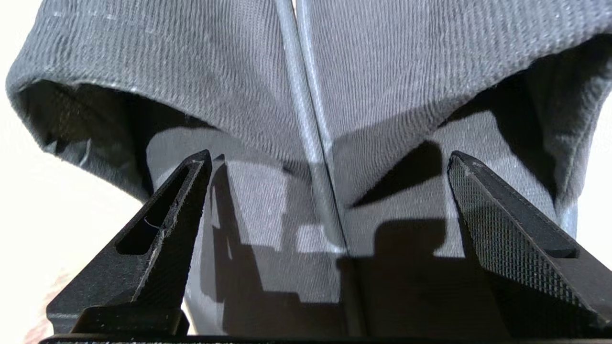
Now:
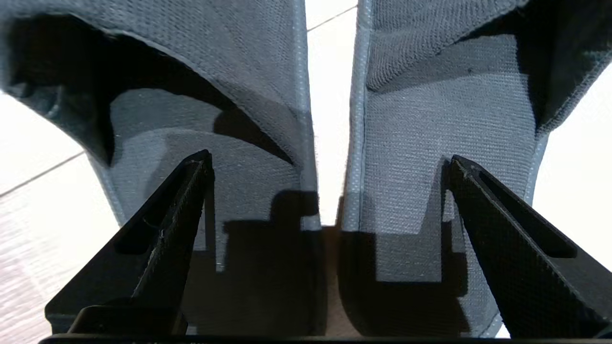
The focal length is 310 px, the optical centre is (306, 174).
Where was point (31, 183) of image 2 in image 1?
out of view
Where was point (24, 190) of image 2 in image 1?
out of view
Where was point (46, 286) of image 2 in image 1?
out of view
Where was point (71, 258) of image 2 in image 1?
out of view
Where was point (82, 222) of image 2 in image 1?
out of view
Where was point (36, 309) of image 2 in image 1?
out of view
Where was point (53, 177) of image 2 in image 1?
out of view
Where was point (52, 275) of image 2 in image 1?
out of view
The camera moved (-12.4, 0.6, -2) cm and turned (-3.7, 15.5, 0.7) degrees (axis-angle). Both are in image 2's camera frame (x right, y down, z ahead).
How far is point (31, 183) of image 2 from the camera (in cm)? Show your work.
In image 1: out of view, so can't triangulate
Depth by eye: about 14.0 cm
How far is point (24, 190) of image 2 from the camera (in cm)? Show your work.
In image 1: out of view, so can't triangulate
Depth by eye: about 14.0 cm
